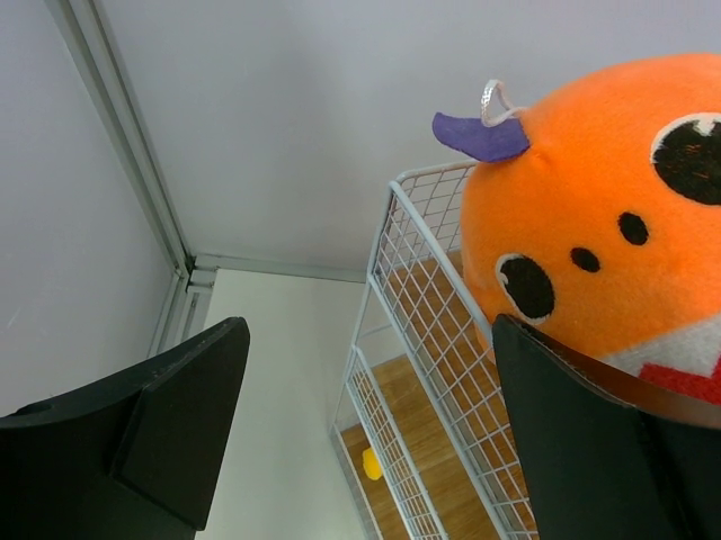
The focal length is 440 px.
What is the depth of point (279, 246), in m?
0.692
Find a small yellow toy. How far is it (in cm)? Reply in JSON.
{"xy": [372, 475], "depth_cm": 49.1}
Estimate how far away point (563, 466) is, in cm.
9.4
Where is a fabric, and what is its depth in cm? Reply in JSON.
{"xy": [592, 231], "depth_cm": 12.0}
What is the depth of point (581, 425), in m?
0.086
